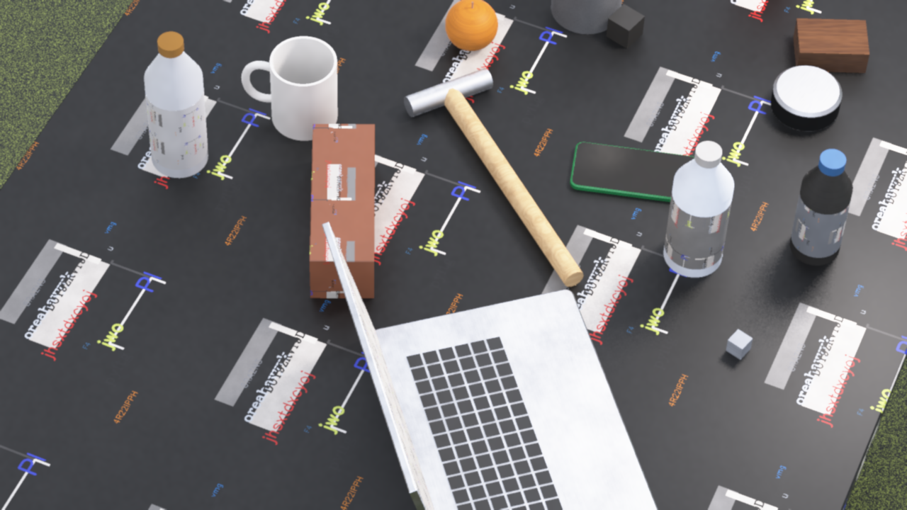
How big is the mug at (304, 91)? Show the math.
Physical size ≈ 10.9 cm
Edges: (274, 49), (326, 123)
Size in the image = √((326 - 274)² + (123 - 49)²) = 90 px
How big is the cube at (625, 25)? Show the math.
Physical size ≈ 4.5 cm
Edges: (616, 42), (634, 11)
Size in the image = √((634 - 616)² + (42 - 11)²) = 36 px
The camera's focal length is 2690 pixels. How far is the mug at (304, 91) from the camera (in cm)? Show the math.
Distance = focal length × physical size / size in the image = 2690 × 10.9 / 90 = 325.8 cm
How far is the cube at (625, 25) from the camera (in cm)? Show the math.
Distance = focal length × physical size / size in the image = 2690 × 4.5 / 36 = 336.2 cm
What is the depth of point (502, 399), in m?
3.04
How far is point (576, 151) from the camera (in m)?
3.27
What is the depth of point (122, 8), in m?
4.46
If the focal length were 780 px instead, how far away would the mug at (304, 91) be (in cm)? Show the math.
Distance = focal length × physical size / size in the image = 780 × 10.9 / 90 = 94.5 cm
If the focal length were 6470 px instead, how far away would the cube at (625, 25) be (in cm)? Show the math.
Distance = focal length × physical size / size in the image = 6470 × 4.5 / 36 = 808.8 cm
